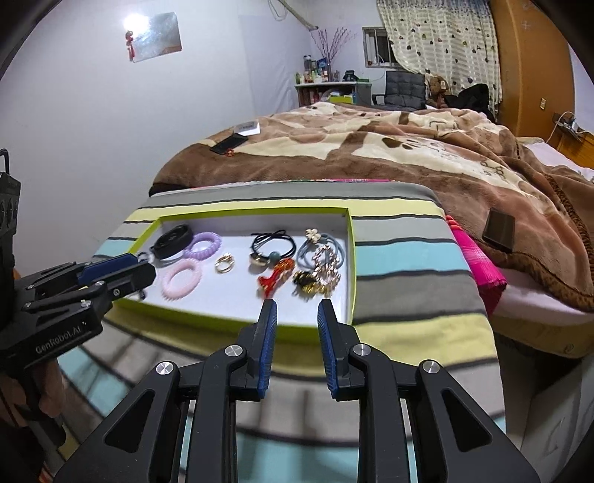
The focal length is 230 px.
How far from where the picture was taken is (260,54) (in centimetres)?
155.2

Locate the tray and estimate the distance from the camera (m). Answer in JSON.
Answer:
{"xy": [351, 260], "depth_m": 0.200}

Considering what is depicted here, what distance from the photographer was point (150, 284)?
14.7cm

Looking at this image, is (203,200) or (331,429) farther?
(203,200)

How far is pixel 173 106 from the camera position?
47.30 inches

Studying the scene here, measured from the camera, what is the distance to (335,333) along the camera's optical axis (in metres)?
0.089

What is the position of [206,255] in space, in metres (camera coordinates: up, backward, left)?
(-0.007, -0.261, 0.107)

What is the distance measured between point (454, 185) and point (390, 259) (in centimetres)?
41.2

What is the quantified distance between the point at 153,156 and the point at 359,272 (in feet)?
5.246

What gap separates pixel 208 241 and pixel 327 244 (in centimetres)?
15.5

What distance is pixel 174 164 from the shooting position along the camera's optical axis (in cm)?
74.9

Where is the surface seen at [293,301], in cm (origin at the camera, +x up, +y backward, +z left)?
(-4.7, -20.4, 0.1)

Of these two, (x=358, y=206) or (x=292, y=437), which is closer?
(x=292, y=437)

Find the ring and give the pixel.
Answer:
(225, 263)

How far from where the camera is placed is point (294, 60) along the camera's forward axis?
1.891 m

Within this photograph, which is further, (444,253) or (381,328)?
(444,253)

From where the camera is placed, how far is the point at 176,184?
2.398 ft

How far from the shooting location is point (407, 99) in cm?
172.0

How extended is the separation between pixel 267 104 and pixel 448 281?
2.270 m
